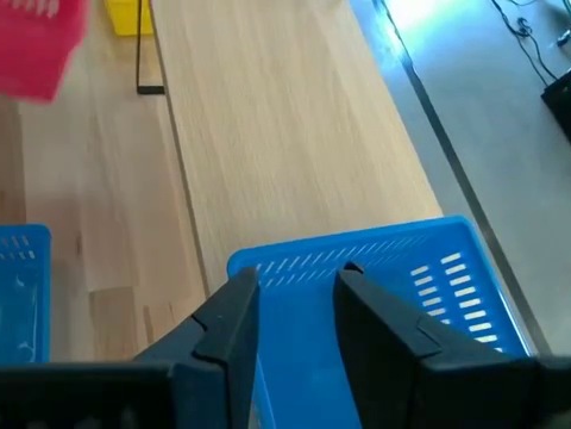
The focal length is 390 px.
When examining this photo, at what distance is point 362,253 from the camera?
0.742 feet

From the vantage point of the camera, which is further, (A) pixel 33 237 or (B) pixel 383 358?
(A) pixel 33 237

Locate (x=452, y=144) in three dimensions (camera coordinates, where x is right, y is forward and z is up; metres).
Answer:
(0.831, 1.988, 0.348)

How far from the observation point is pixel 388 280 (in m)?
0.261

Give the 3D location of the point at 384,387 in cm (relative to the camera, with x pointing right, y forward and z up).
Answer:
(1.9, 7.4, -3.3)

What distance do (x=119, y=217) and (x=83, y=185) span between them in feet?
0.157

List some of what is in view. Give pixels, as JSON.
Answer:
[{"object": "blue basket", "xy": [374, 268]}]

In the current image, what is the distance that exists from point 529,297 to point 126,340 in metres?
1.868

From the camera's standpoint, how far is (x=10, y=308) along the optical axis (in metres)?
0.301

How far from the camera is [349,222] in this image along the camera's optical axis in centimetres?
27.8

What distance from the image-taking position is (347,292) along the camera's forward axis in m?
0.091

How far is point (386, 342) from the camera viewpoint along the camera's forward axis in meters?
0.073

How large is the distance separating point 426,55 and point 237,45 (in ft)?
7.276

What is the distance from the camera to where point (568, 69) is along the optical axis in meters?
2.646

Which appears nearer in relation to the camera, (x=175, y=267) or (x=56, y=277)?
(x=56, y=277)

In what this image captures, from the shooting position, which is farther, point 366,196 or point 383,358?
point 366,196

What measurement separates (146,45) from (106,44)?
0.047m

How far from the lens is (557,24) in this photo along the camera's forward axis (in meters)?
2.873
